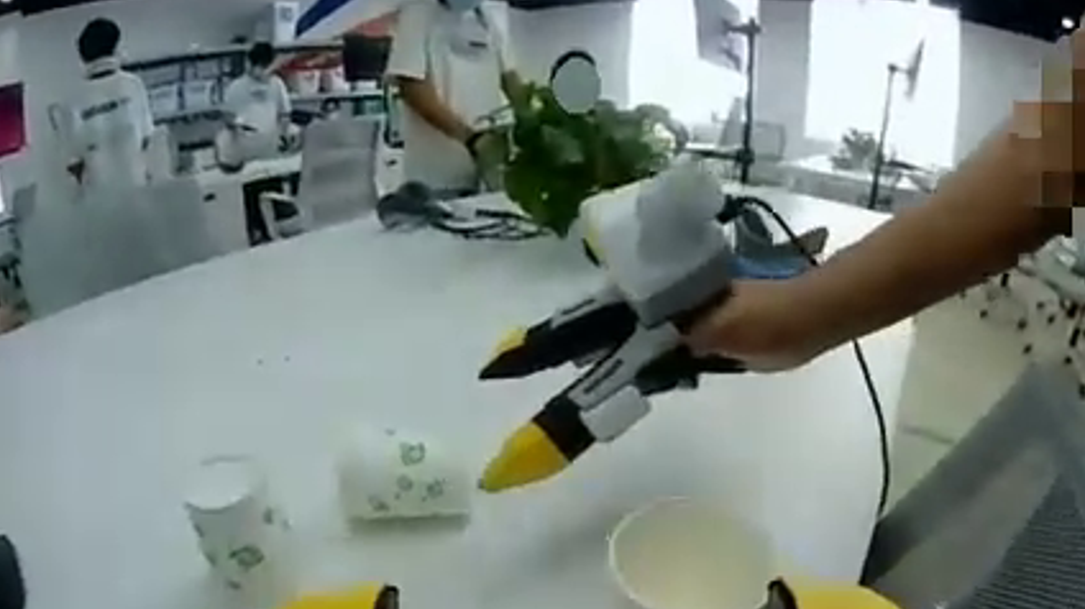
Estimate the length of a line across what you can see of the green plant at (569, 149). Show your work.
Actual span: about 23.5 cm
Edges: (518, 204), (611, 106)
Span in pixels = sqrt((611 - 518)^2 + (204 - 106)^2) = 135 px
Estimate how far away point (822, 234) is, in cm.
81.4
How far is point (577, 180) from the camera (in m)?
0.862
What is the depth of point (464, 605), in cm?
29.2
